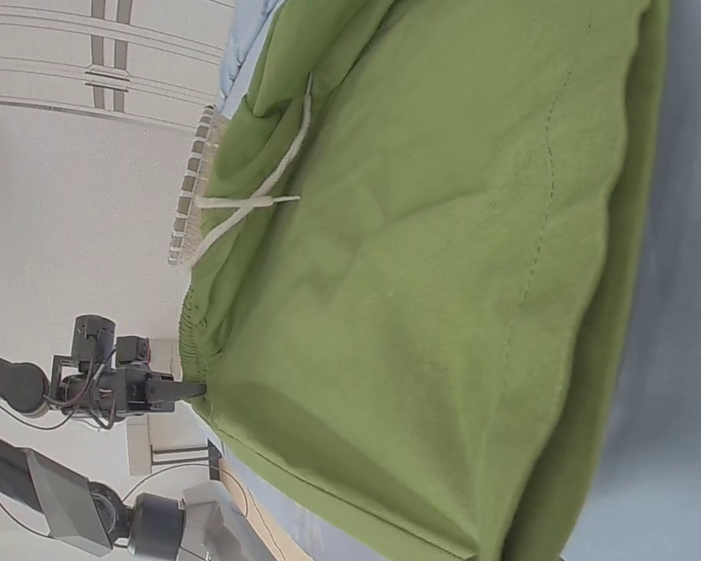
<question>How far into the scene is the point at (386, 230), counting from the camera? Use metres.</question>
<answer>about 0.171 metres</answer>
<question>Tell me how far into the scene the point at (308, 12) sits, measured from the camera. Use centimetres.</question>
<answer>about 23.0 centimetres</answer>
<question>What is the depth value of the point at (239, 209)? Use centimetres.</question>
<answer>about 30.5 centimetres</answer>
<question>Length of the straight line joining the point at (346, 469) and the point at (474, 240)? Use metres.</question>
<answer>about 0.109 metres</answer>
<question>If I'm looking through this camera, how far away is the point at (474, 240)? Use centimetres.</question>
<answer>about 12.4 centimetres</answer>
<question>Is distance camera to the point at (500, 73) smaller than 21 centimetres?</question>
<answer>yep</answer>
